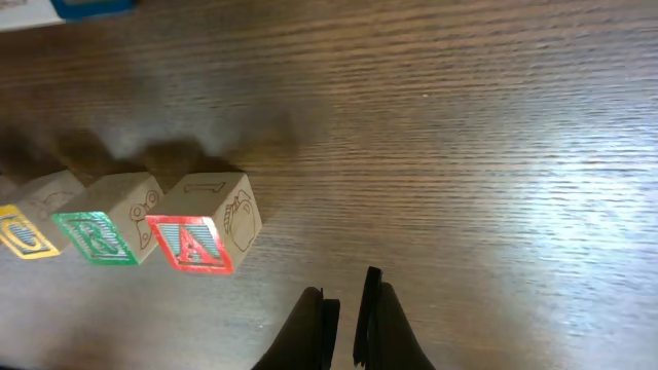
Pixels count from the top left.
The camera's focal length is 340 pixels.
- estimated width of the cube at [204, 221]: 46 mm
